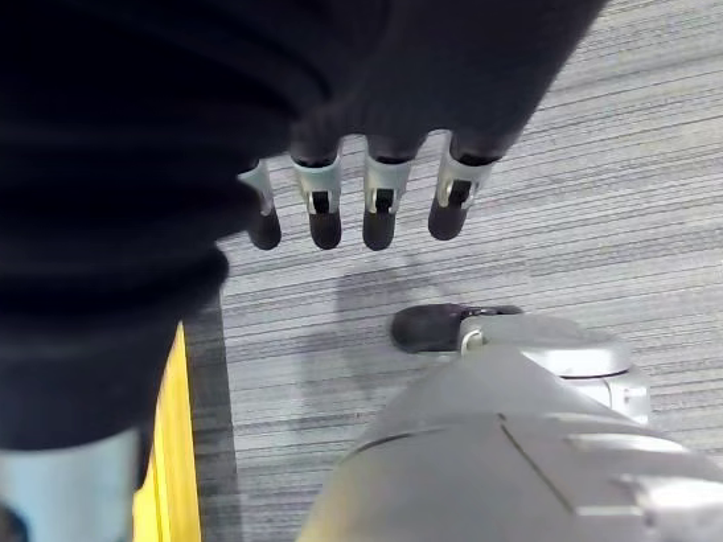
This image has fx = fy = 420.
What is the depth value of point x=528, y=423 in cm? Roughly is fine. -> 14 centimeters
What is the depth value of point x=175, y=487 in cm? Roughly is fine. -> 41 centimeters
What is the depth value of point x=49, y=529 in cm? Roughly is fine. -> 8 centimeters
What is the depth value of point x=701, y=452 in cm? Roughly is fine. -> 56 centimeters
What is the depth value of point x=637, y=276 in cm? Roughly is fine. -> 58 centimeters
